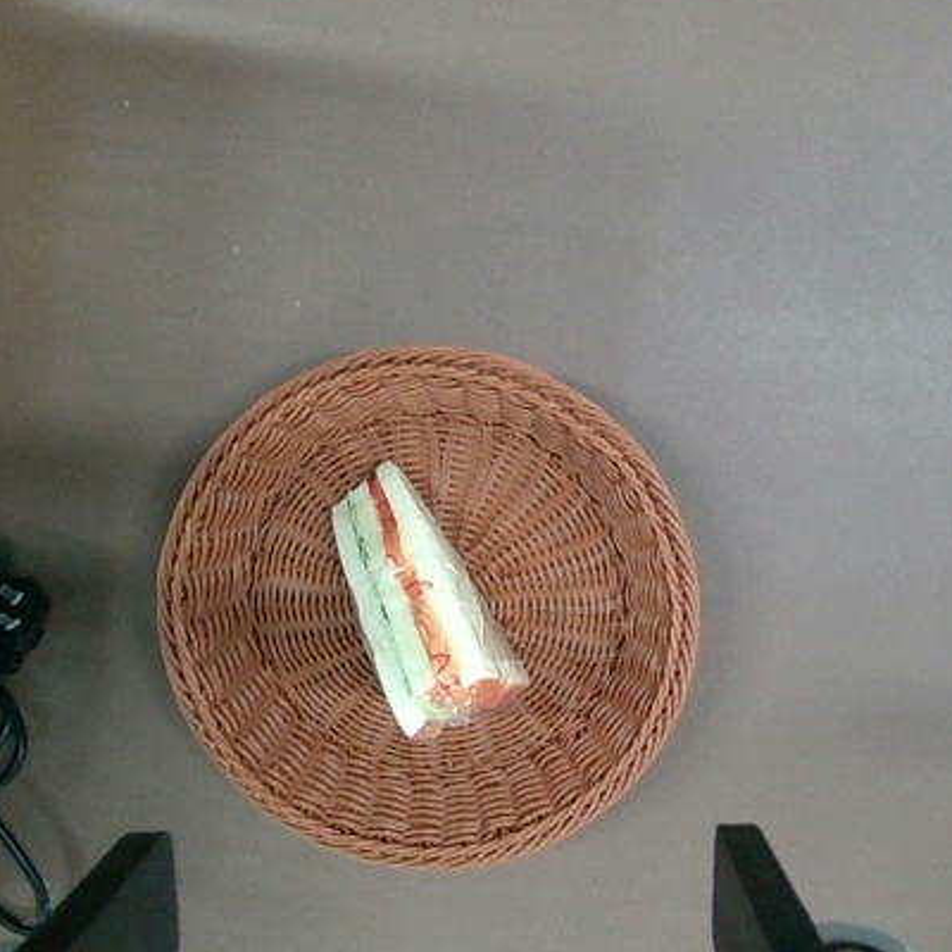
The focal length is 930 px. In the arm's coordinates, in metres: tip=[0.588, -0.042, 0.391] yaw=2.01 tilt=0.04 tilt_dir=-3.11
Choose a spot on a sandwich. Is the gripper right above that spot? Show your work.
Sandwich: at (424, 612)
Where the gripper would land: (538, 534)
Offset right in the picture ≈ -0.055 m
Offset up in the picture ≈ -0.027 m
Picture right, in the arm's axes = (cos(yaw), sin(yaw)) = (cos(2.01), sin(2.01)) = (-0.425, 0.905)
Picture up, in the arm's axes = (-sin(yaw), cos(yaw)) = (-0.905, -0.425)
Move = offset right × picture right + offset up × picture up = -0.055 × (-0.425, 0.905) + (-0.027) × (-0.905, -0.425) = (0.048, -0.038) m
Goal = tip + move = (0.588, -0.042) + (0.048, -0.038) = (0.636, -0.080) m
Distance to move = √(0.048² + (-0.038)²) = 0.061 m
Lined up (within 0.02 m)? 0.061 ≥ 0.02, so no
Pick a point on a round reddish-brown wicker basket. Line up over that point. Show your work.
Round reddish-brown wicker basket: at (260, 493)
Where the gripper would land: (538, 534)
Offset right in the picture ≈ -0.155 m
Offset up in the picture ≈ 0.026 m
Picture right, in the arm's axes = (cos(yaw), sin(yaw)) = (cos(2.01), sin(2.01)) = (-0.425, 0.905)
Picture up, in the arm's axes = (-sin(yaw), cos(yaw)) = (-0.905, -0.425)
Move = offset right × picture right + offset up × picture up = -0.155 × (-0.425, 0.905) + 0.026 × (-0.905, -0.425) = (0.042, -0.151) m
Goal = tip + move = (0.588, -0.042) + (0.042, -0.151) = (0.630, -0.193) m
Distance to move = √(0.042² + (-0.151)²) = 0.157 m
Lined up before the move (within 0.02 m)? 0.157 ≥ 0.02, so no
